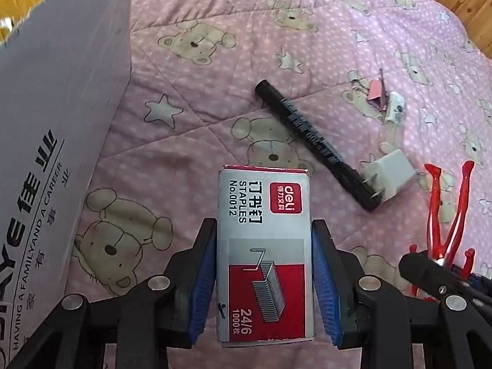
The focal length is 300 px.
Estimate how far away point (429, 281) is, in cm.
14.5
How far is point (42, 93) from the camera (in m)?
0.085
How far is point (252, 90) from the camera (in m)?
0.241
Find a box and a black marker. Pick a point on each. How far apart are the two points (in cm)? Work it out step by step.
Box: at (264, 220), depth ≈ 11.2 cm
Black marker: at (272, 99), depth ≈ 23.1 cm
Offset in the image plane ≈ 6.8 cm
Depth offset = 23.1 − 11.2 = 11.9 cm
Total distance = √(offset in the image plane² + depth offset²) = √(6.8² + 11.9²) = 13.7 cm
